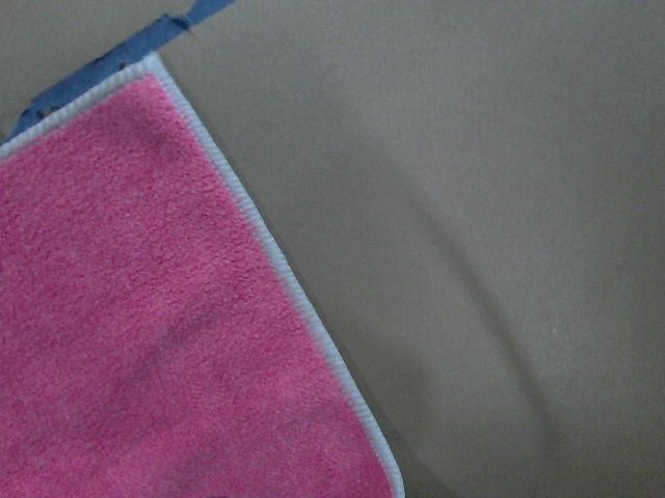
**From the camera, how far is the point at (x=599, y=284)? No need to be exact. Write numbers in words.**
Nineteen centimetres

**How far does the point at (x=219, y=48) lie from the point of view of this shot? No need to be exact. Write numbers in words.**
Nineteen centimetres

**depth of the point at (x=314, y=66)
No need to be exact. Write numbers in words.**
Nineteen centimetres

**Range to the point at (x=329, y=243)? No need to be exact. Write numbers in words.**
Twenty centimetres

